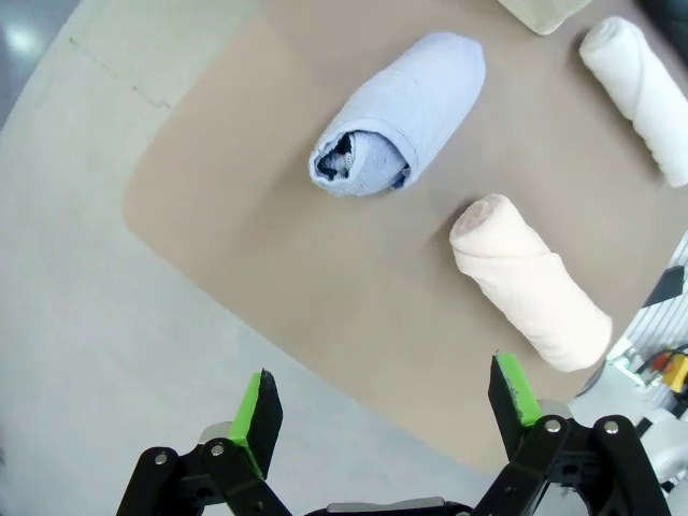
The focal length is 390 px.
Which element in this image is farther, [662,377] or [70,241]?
[70,241]

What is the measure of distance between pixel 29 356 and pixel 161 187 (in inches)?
63.29

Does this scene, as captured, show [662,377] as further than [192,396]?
No

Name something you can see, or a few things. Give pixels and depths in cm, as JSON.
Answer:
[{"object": "periwinkle triangle-fold towel", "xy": [398, 114], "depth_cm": 20.8}]

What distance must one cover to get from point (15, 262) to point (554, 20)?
6.044 feet

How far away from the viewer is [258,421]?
114 mm

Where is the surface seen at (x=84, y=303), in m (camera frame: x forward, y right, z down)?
(1.261, -0.987, 0.161)

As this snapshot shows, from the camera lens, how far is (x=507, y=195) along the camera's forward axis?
15.15 inches

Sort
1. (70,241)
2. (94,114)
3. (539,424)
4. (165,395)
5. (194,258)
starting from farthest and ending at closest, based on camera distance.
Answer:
(165,395) → (70,241) → (94,114) → (194,258) → (539,424)

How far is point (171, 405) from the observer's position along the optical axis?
4.453 feet

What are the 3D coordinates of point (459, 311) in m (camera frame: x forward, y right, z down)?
(0.409, 0.129, 0.054)

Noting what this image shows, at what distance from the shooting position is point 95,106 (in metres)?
1.124

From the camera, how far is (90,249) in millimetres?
1223

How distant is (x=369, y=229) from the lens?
1.265ft

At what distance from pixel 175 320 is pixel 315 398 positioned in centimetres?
58.0

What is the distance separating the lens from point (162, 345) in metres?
1.304

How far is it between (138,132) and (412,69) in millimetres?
1210

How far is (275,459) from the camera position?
1420 mm
